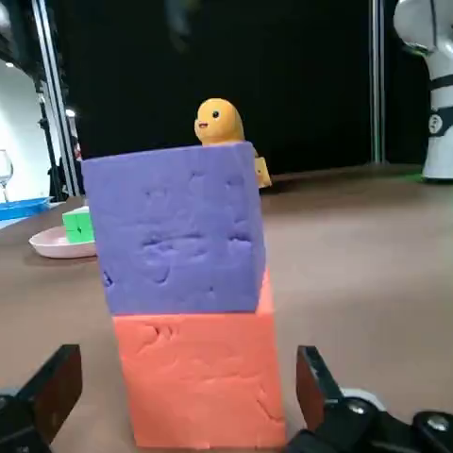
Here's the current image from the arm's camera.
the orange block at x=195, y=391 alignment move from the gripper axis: right by 0 centimeters and down by 1 centimeter
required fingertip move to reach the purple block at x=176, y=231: left by 0 centimeters, up by 5 centimeters and back by 2 centimeters
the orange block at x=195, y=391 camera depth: 14 centimeters
